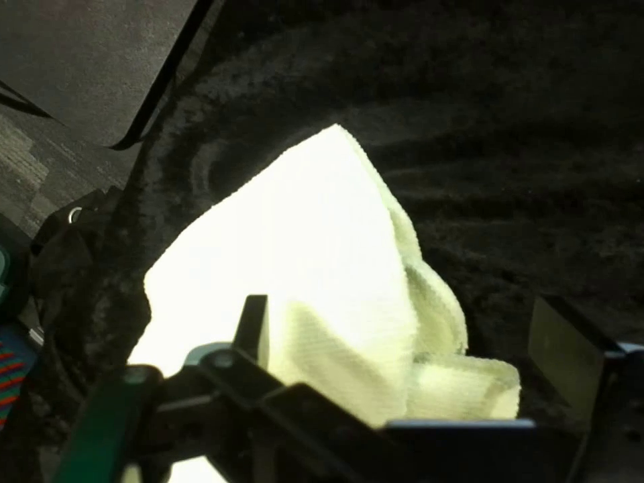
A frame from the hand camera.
Which is the far one, the point at (312, 365) or the point at (208, 306)? the point at (208, 306)
i need the depth for the point at (120, 29)
Roughly is fine. 32 cm
the point at (131, 445) vs the point at (486, 137), which is further away the point at (486, 137)
How far from the camera would you say the point at (261, 109) is? Roughly is fine. 24 cm
